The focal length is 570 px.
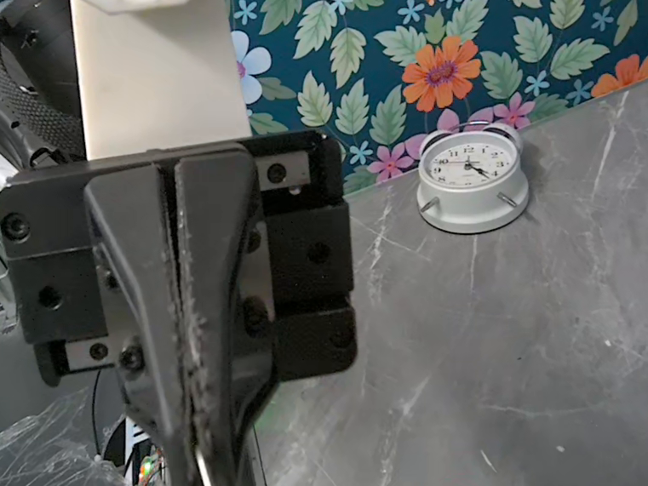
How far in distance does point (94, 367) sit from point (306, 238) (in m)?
0.076

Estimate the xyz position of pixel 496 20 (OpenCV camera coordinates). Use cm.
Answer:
(21.2, -26.6, 76.9)

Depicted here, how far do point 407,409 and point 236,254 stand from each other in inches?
16.46

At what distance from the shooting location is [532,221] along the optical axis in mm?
652

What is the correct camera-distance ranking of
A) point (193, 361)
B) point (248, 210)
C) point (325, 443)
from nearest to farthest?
1. point (193, 361)
2. point (248, 210)
3. point (325, 443)

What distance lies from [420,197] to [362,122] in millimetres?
155

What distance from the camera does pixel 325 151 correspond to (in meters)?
0.177

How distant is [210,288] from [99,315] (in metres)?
0.066

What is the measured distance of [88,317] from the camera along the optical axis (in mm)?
166

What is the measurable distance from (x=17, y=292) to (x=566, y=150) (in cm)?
68.2

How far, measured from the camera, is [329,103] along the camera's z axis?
2.499 feet

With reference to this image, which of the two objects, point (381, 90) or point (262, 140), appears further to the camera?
point (381, 90)

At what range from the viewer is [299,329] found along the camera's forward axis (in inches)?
6.97

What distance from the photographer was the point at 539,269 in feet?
1.971

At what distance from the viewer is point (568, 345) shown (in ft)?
1.752

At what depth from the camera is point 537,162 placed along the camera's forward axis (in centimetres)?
71.9

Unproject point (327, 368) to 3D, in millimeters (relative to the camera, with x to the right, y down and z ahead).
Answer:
(0, 36, 181)

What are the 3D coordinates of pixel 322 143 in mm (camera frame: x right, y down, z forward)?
(-1, -29, 176)

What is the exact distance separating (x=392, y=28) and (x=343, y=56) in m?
0.066

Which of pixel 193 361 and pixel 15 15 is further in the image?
pixel 15 15

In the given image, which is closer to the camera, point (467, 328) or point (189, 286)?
point (189, 286)

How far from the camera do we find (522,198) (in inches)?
25.87

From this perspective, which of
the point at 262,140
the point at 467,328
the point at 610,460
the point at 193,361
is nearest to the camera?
the point at 193,361
